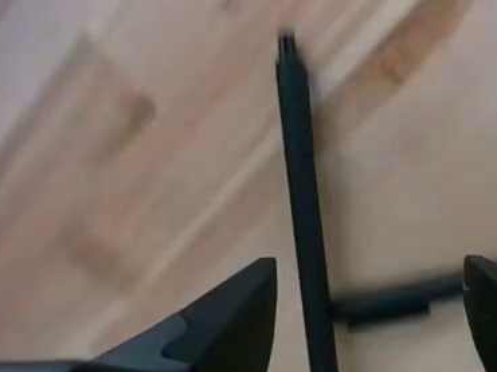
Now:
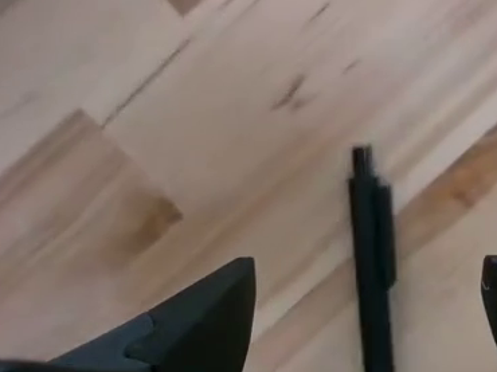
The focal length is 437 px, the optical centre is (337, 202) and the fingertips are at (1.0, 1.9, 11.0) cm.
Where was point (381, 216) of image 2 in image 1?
[301, 115]
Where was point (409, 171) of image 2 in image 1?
[336, 54]
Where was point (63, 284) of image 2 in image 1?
[75, 179]
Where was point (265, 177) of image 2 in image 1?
[216, 71]
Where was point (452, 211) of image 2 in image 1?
[382, 90]
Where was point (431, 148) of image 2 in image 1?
[357, 29]
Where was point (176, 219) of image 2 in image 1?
[152, 112]
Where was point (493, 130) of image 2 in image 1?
[421, 3]
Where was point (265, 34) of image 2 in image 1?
out of view
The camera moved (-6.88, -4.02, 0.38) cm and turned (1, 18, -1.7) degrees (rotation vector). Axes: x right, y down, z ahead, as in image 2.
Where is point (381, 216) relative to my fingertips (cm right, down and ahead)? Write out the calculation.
Same point in image 1: (301, 115)
Lens distortion: small
Without the rotation = (301, 115) rotated by (-1, -18, 1.7) degrees = (157, 113)
Shift in x = 157 - 381 = -224 px
Pixels from centre = 157 - 337 = -180 px
Depth = (focal length * move right - pixels from centre * move ahead) / shift = (437 * (-6.88) - (-180) * 0.38) / (-224) = (-3006.56 - (-68.4)) / (-224) = -2938.16 / (-224) = 13.1 cm
Right of the camera = (x - centre x) * depth / focal length = (381 - 337) * 13.1 / 437 = 1.3 cm
Down from the camera = (y - centre y) * depth / focal length = (216 - 202) * 13.1 / 437 = 0.4 cm
Offset = (right, down, depth) - fingertips = (1.3, 0.4, 13.1) - (1.0, 1.9, 11.0) = (0.3, -1.5, 2.1) cm
Between the fingers? no
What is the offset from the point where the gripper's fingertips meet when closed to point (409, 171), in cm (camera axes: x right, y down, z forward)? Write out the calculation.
Same point in image 1: (336, 54)
Lens distortion: small
Without the rotation = (336, 54) rotated by (-1, -18, 1.7) degrees = (199, 53)
Shift in x = 199 - 409 = -210 px
Pixels from centre = 199 - 337 = -138 px
Depth = (focal length * move right - pixels from centre * move ahead) / shift = (437 * (-6.88) - (-138) * 0.38) / (-210) = (-3006.56 - (-52.44)) / (-210) = -2954.12 / (-210) = 14.1 cm
Right of the camera = (x - centre x) * depth / focal length = (409 - 337) * 14.1 / 437 = 2.3 cm
Down from the camera = (y - centre y) * depth / focal length = (171 - 202) * 14.1 / 437 = -1.0 cm
Offset = (right, down, depth) - fingertips = (2.3, -1.0, 14.1) - (1.0, 1.9, 11.0) = (1.3, -2.9, 3.1) cm
Between the fingers? no
